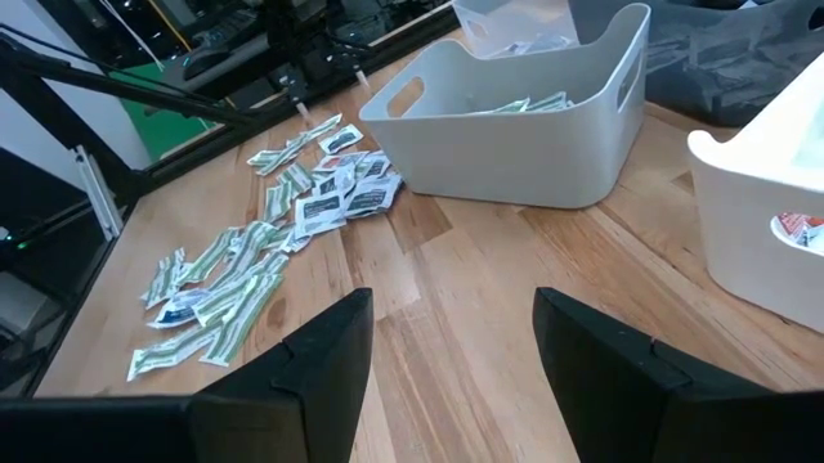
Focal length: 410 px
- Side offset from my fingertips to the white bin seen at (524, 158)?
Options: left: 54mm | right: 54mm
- right: 54mm
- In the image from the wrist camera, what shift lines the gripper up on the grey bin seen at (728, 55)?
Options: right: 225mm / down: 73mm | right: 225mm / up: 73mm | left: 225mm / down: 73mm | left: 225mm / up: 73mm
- right: 225mm / up: 73mm
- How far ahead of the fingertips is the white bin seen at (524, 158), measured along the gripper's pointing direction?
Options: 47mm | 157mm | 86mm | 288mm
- 157mm
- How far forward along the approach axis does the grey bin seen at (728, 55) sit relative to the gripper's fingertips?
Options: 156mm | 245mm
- 245mm
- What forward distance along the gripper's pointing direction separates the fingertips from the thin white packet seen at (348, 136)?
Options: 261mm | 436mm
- 436mm
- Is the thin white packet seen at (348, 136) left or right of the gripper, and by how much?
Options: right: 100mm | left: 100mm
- left: 100mm
